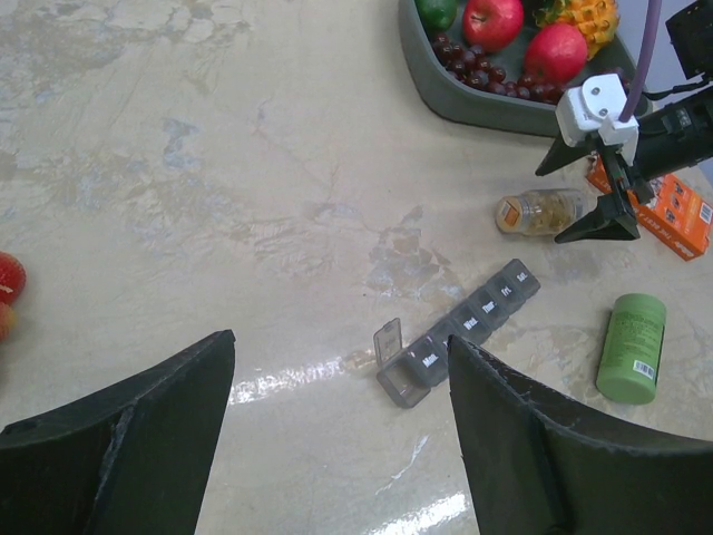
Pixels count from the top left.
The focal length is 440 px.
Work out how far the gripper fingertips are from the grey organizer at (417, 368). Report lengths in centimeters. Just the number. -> 22.1
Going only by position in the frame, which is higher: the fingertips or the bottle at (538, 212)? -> the bottle at (538, 212)
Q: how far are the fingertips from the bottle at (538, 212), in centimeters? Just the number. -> 36.7
